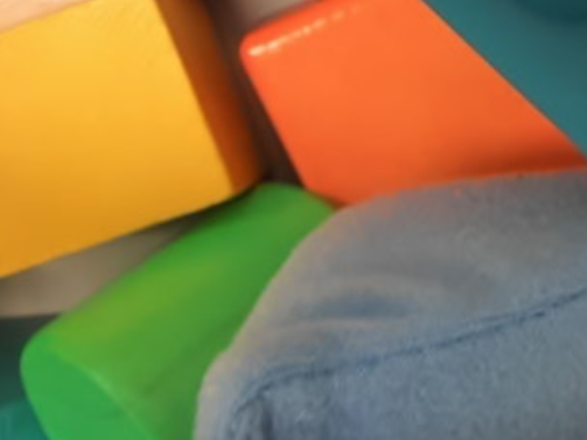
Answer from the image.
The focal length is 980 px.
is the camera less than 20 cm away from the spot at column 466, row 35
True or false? True.
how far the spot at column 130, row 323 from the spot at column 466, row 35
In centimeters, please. 6.3 cm.
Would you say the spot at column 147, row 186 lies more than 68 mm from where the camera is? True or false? True.
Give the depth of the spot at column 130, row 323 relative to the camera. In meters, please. 0.135 m.
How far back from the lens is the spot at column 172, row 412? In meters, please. 0.127 m.
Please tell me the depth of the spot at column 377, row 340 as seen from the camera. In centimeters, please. 8.5 cm.
